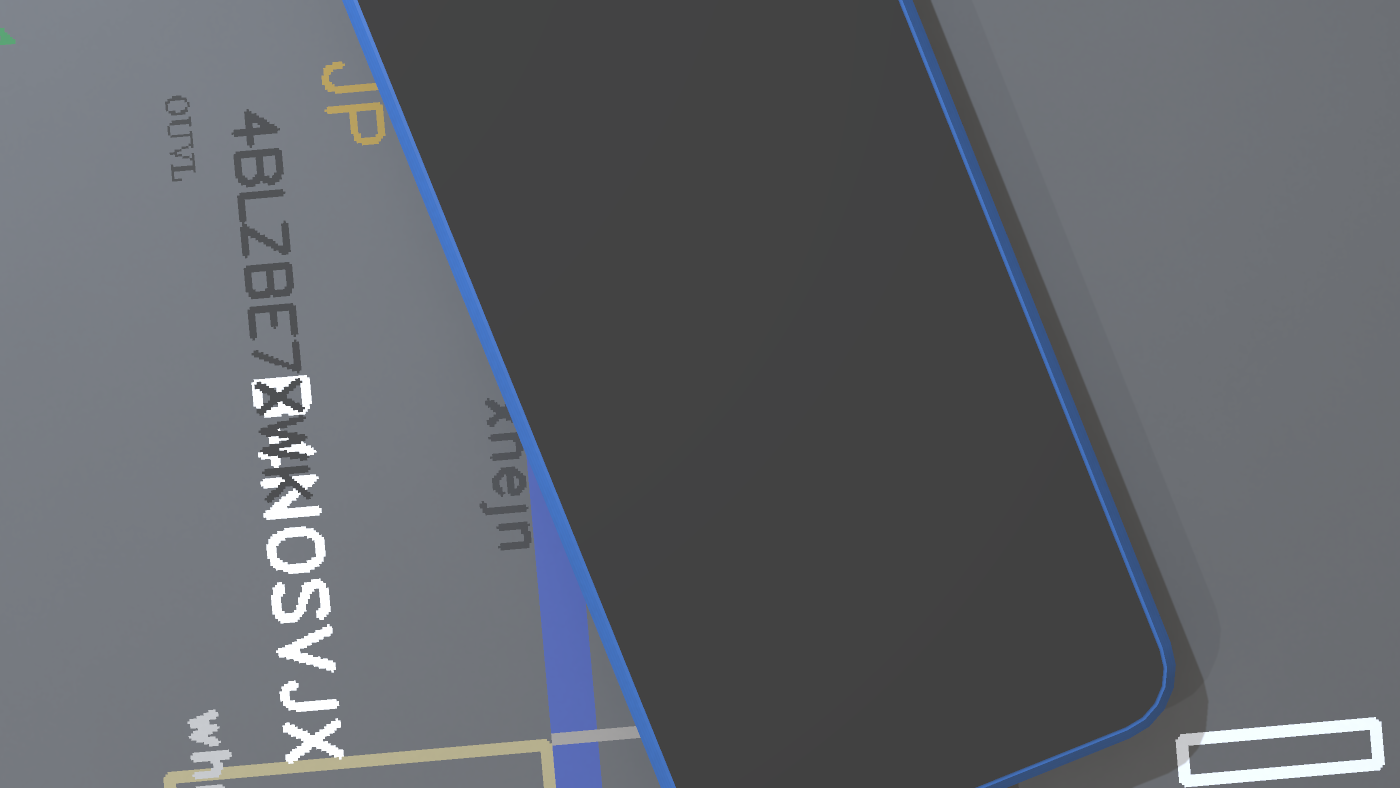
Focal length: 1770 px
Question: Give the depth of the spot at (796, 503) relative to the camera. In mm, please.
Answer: 228 millimetres.

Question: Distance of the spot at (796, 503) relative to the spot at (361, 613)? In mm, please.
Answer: 60 millimetres.

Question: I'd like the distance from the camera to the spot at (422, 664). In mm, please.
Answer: 237 millimetres.

